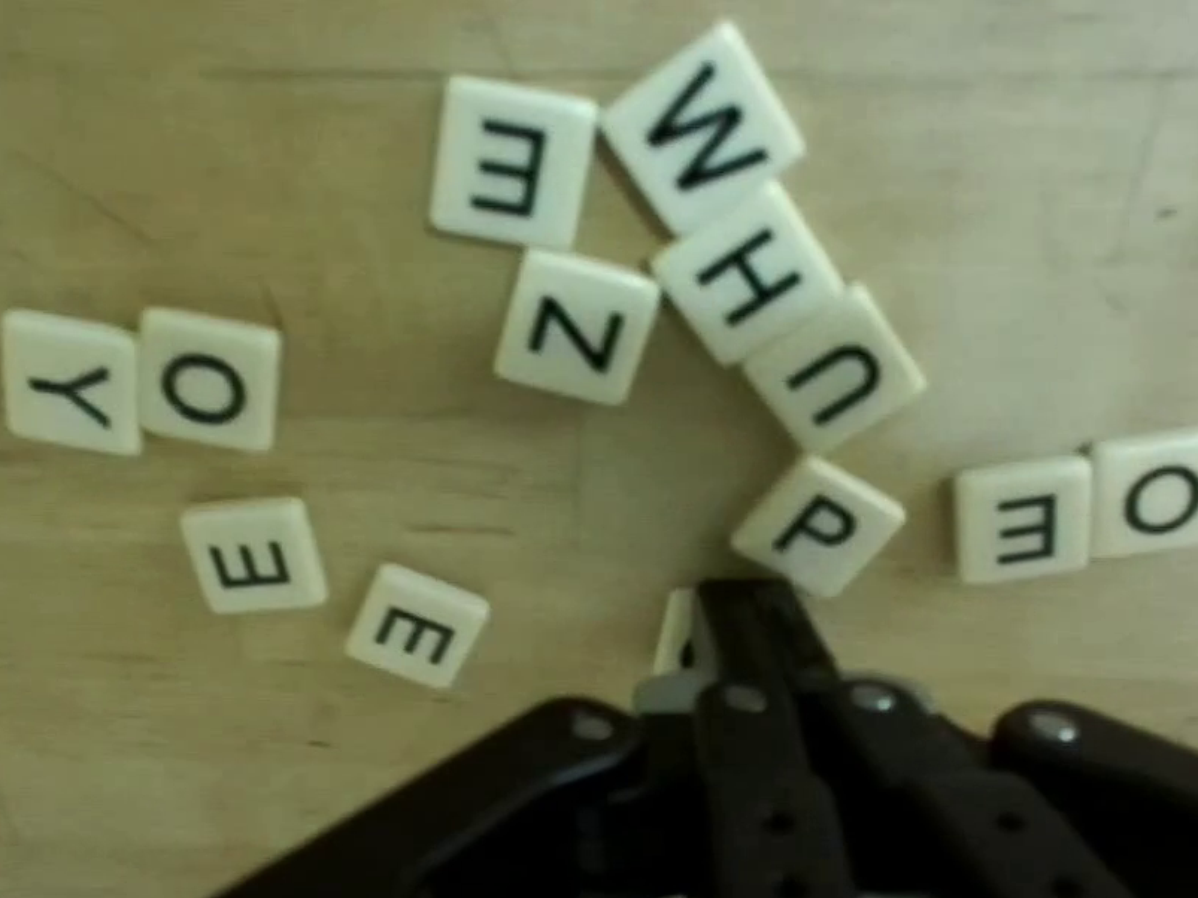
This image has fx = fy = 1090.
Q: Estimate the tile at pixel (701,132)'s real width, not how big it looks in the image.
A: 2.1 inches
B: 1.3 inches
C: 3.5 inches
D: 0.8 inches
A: D: 0.8 inches
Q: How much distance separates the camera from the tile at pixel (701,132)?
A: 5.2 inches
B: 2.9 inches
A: A: 5.2 inches
